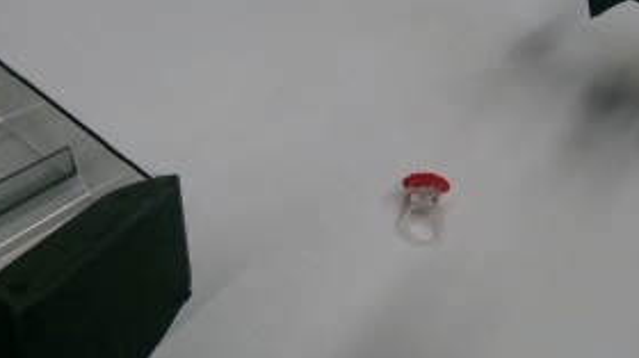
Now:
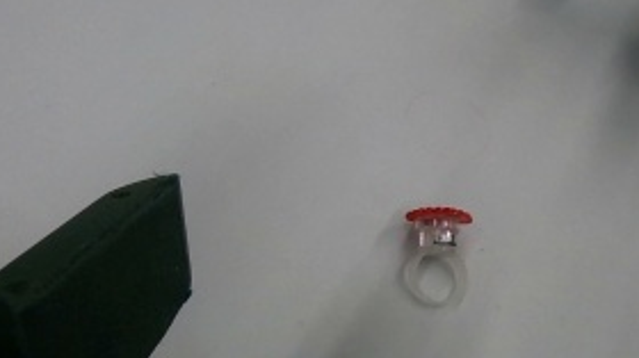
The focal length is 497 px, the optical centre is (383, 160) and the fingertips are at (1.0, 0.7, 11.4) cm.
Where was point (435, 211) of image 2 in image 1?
[423, 176]
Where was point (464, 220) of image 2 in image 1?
[444, 187]
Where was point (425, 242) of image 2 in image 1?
[415, 198]
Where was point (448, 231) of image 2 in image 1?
[433, 191]
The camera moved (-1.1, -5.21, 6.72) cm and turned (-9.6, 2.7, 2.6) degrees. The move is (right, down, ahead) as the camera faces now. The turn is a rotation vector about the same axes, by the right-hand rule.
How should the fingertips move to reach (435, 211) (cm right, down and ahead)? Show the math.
Match in image 1: (423, 176)
Lens distortion: small
Corrected for the turn = (423, 176) rotated by (9.6, -2.7, -2.6) degrees = (398, 91)
Parallax in y = 91 − 211 = -120 px
Pixels from centre = 91 − 160 = -69 px
Depth = (focal length × move down − pixels from centre × move ahead) / parallax = (497 × (-5.21) − (-69) × 6.72) / (-120) = (-2589.37 − (-463.68)) / (-120) = -2125.69 / (-120) = 17.7 cm
Right of the camera = (x − centre x) × depth / focal length = (435 − 383) × 17.7 / 497 = 1.9 cm
Down from the camera = (y − centre y) × depth / focal length = (211 − 160) × 17.7 / 497 = 1.8 cm
From the fingertips = (right, down, depth) − fingertips = (1.9, 1.8, 17.7) − (1.0, 0.7, 11.4) = (0.9, 1.1, 6.3) cm
Is that point where the fingertips would close? no
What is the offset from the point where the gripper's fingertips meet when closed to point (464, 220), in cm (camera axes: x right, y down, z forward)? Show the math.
Match in image 1: (444, 187)
Lens distortion: small
Corrected for the turn = (444, 187) rotated by (9.6, -2.7, -2.6) degrees = (420, 101)
Parallax in y = 101 − 220 = -119 px
Pixels from centre = 101 − 160 = -59 px
Depth = (focal length × move down − pixels from centre × move ahead) / parallax = (497 × (-5.21) − (-59) × 6.72) / (-119) = (-2589.37 − (-396.48)) / (-119) = -2192.89 / (-119) = 18.4 cm
Right of the camera = (x − centre x) × depth / focal length = (464 − 383) × 18.4 / 497 = 3.0 cm
Down from the camera = (y − centre y) × depth / focal length = (220 − 160) × 18.4 / 497 = 2.2 cm
From the fingertips = (right, down, depth) − fingertips = (3.0, 2.2, 18.4) − (1.0, 0.7, 11.4) = (2.0, 1.5, 7.0) cm
Is that point where the fingertips would close? no
